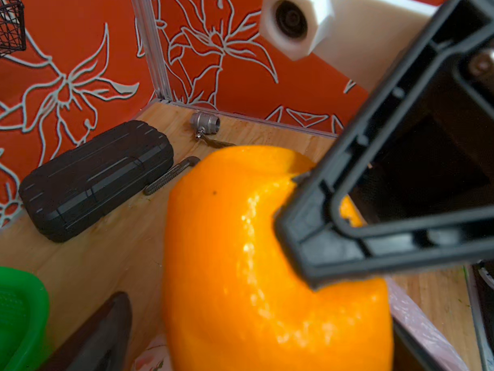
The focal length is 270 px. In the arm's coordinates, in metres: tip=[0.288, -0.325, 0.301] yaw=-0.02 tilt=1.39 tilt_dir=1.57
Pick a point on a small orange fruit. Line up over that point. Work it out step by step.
Small orange fruit: at (296, 337)
Where the gripper would land: (237, 306)
Gap right in the image ≈ 0.014 m
Gap up in the image ≈ -0.022 m
Image right, in the arm's axes = (cos(yaw), sin(yaw)) = (cos(-0.02), sin(-0.02)) = (1.000, -0.020)
Image up, in the arm's axes = (-sin(yaw), cos(yaw)) = (0.020, 1.000)
Move = gap right × image right + gap up × image up = 0.014 × (1.000, -0.020) + (-0.022) × (0.020, 1.000) = (0.014, -0.022) m
Target = tip + move = (0.288, -0.325) + (0.014, -0.022) = (0.302, -0.347) m
Distance to move = √(0.014² + (-0.022)²) = 0.026 m
Lined up before the move (within 0.02 m)? 0.026 ≥ 0.02, so no
